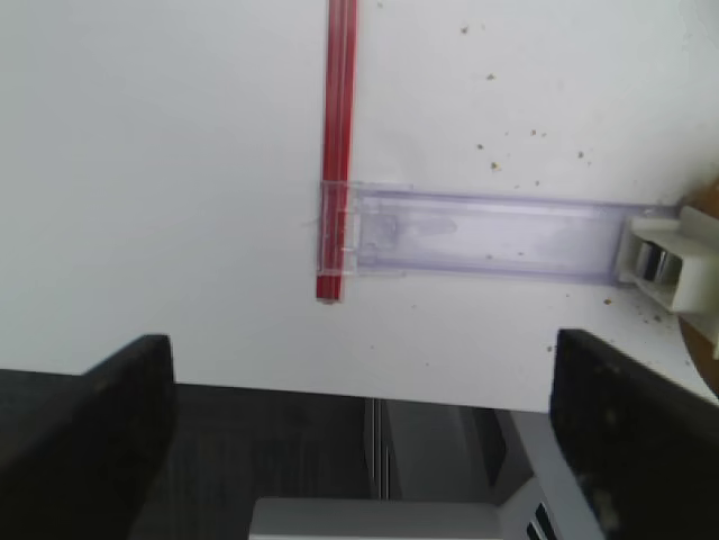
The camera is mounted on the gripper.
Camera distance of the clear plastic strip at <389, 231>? 0.225 meters
